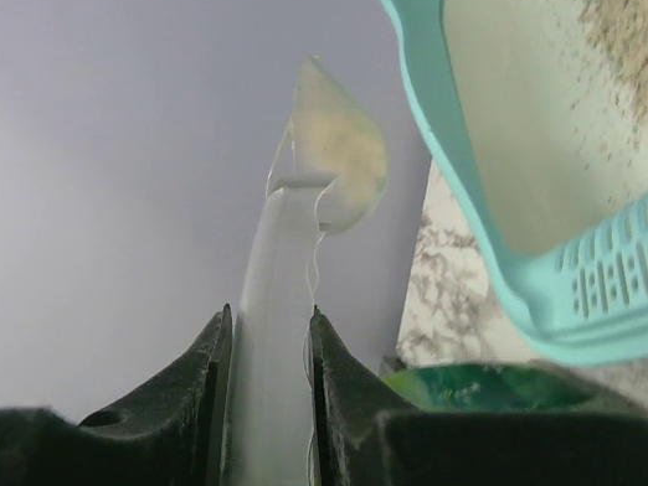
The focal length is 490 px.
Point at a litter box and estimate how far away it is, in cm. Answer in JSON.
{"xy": [571, 191], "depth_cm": 43.7}
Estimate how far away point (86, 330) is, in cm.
76.8
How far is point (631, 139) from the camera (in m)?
0.386
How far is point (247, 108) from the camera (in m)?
0.715
